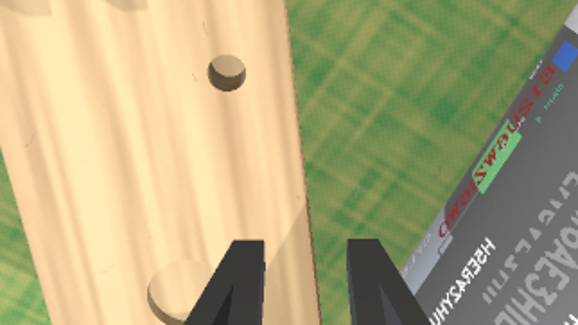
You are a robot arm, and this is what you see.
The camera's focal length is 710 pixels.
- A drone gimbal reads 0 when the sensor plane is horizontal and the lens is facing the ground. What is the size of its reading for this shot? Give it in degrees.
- 25 degrees.
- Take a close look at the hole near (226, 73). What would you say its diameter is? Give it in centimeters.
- 0.7 cm.
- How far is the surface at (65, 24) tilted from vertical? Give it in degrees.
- 90 degrees.
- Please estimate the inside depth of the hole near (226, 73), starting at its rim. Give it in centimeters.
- 0.9 cm.
